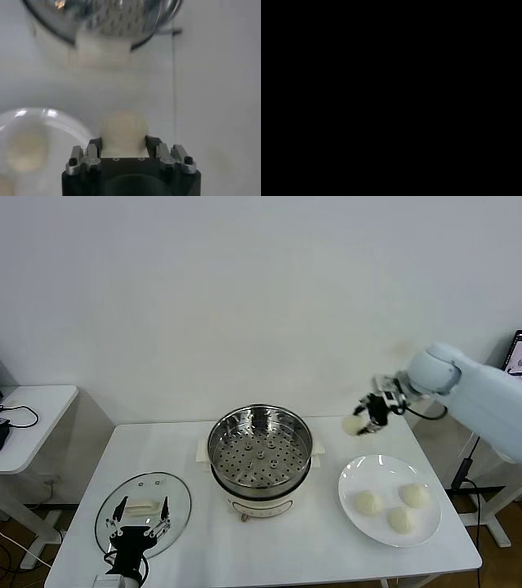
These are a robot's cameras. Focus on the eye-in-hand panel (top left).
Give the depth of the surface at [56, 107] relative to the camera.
Close to 40.6 centimetres.
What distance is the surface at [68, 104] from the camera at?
41.9 centimetres.
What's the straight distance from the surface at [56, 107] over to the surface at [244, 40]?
I get 67.9 centimetres.
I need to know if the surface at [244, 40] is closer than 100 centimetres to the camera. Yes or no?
Yes
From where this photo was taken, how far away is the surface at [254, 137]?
Approximately 61.6 centimetres.
